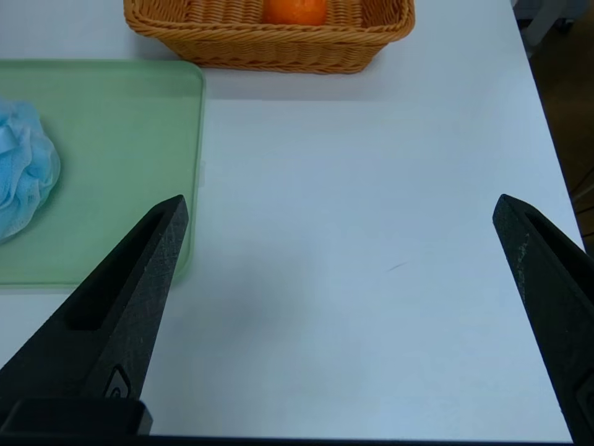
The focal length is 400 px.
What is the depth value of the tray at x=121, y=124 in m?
0.446 metres.
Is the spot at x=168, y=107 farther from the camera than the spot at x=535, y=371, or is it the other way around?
The spot at x=168, y=107.
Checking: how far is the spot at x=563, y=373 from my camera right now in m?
0.083 metres.
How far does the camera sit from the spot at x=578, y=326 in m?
0.078 metres.
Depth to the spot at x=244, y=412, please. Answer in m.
0.342 metres.
